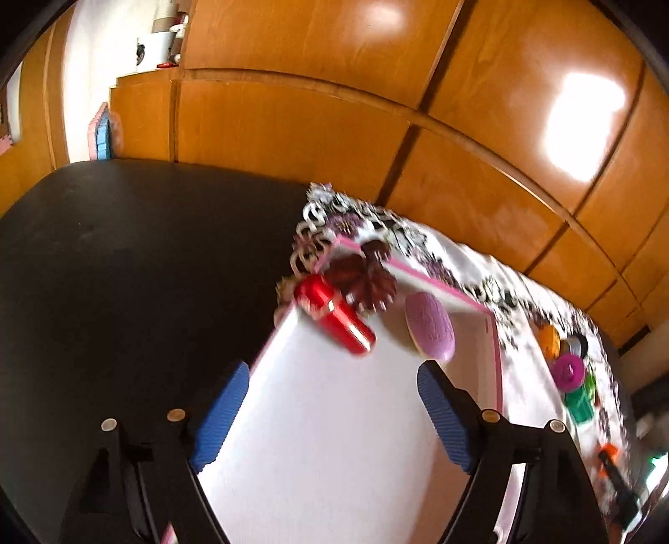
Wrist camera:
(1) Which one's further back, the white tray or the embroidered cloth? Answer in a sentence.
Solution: When the white tray and the embroidered cloth are compared by camera distance, the farther is the embroidered cloth.
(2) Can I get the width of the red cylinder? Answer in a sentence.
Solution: To fit around the red cylinder, the fingers should spread 1.0 inches.
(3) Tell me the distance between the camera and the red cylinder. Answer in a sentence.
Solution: The estimated depth of the red cylinder from the camera is 6.9 inches.
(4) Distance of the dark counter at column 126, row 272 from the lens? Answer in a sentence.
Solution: The dark counter lies at roughly 7.4 inches from the camera.
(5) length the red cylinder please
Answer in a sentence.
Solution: The physical length of the red cylinder comes to roughly 2.8 inches.
